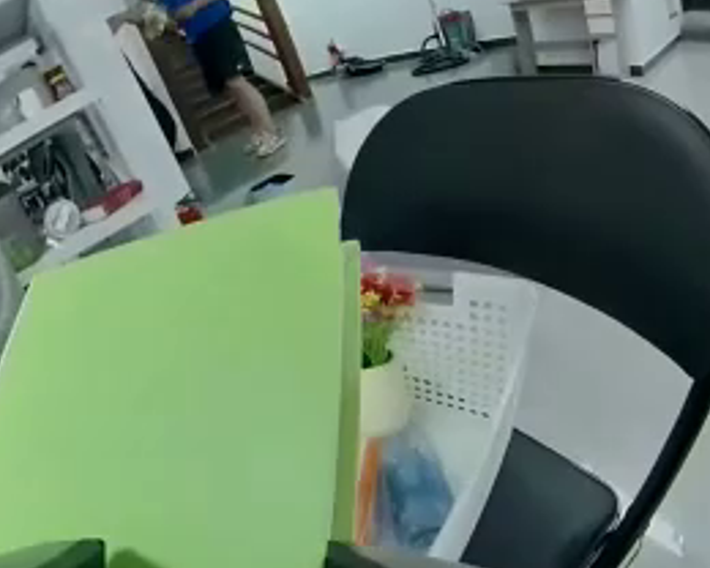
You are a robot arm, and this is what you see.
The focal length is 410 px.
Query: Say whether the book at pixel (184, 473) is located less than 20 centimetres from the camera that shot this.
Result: yes
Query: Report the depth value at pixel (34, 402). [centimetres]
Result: 10.1 centimetres
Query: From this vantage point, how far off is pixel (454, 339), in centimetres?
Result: 48.7 centimetres
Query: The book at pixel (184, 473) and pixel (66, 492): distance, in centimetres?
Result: 4.0 centimetres
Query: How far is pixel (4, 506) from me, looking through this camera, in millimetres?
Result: 85 millimetres
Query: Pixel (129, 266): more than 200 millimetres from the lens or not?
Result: no
